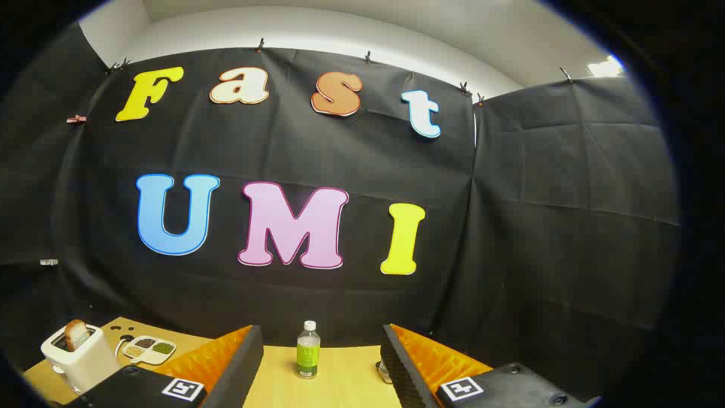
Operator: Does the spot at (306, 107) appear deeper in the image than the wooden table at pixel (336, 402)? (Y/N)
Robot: Y
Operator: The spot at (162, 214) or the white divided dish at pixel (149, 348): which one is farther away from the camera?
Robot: spot at (162, 214)
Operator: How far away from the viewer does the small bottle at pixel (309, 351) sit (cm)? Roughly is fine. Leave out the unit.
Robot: 47
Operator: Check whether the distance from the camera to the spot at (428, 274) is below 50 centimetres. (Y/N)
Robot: N
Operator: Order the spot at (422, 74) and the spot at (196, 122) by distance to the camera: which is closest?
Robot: spot at (196, 122)
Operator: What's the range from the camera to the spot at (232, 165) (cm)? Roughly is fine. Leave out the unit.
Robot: 72
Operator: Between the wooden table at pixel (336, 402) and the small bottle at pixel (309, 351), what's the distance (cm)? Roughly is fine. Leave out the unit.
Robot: 17
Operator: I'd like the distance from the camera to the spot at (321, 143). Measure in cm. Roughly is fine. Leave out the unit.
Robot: 81
